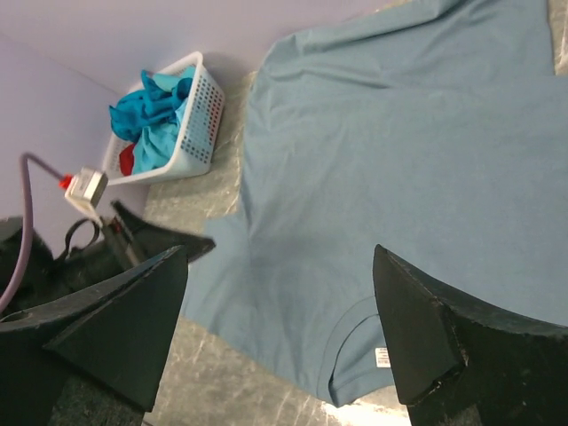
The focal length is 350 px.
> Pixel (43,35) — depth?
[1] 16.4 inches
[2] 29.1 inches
2
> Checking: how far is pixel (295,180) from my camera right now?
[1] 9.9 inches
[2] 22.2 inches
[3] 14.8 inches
2
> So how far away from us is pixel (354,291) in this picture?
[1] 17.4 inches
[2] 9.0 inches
1
